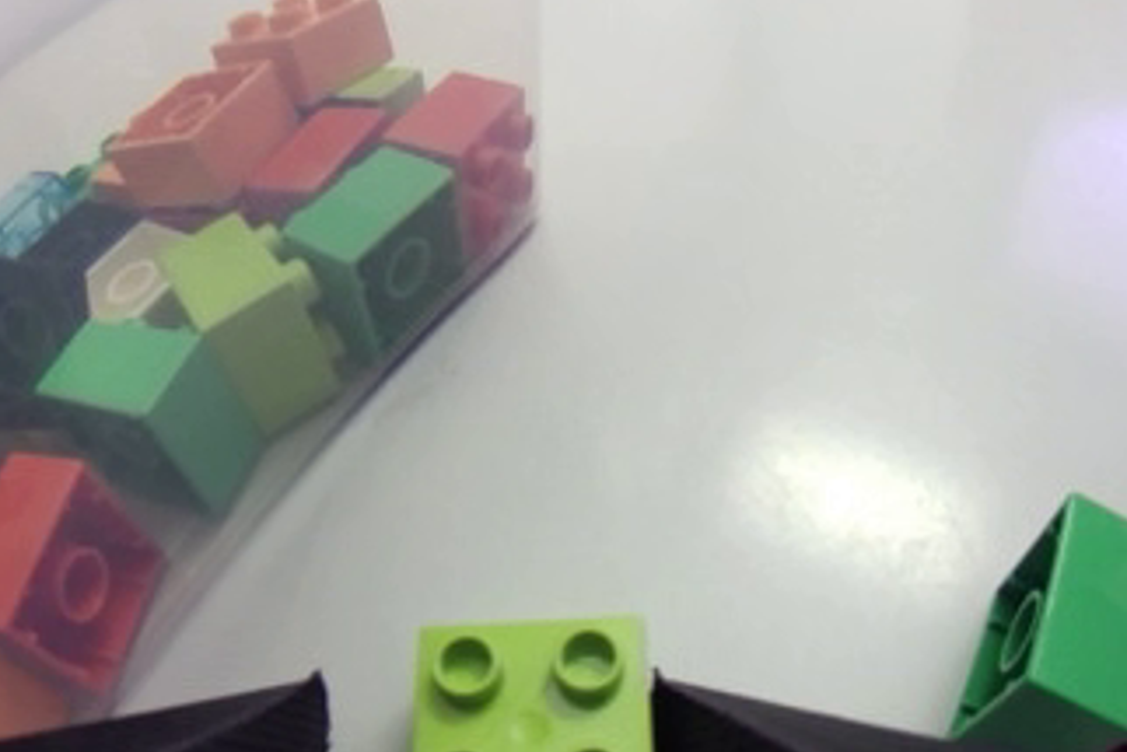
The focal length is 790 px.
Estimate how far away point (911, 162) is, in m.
0.181
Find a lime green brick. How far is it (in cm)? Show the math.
Position in the image: (533, 736)
Endpoints: (411, 734), (649, 734)
Apparent span = 649 - 411 = 238 px
True span: about 3.1 cm
Depth = focal length * true span / apparent span = 790 * 3.1 / 238 = 10.3 cm
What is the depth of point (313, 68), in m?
0.103
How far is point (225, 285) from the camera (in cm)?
11.0
